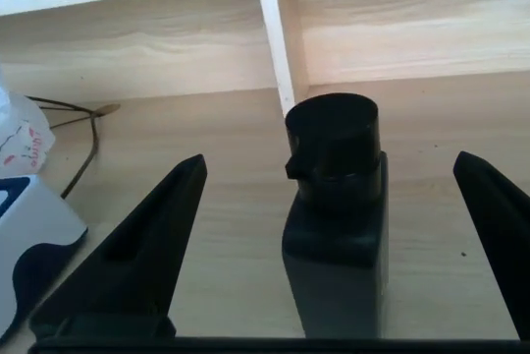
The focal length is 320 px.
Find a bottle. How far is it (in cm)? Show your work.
Location: (334, 236)
Endpoints: (289, 215), (387, 215)
Size in the image = 387 - 289 = 98 px
Real size ~ 3.7 cm
Depth = focal length * real size / size in the image = 320 * 3.7 / 98 = 12.1 cm
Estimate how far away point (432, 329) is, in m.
0.19
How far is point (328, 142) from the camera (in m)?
0.10
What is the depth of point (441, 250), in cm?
22.5
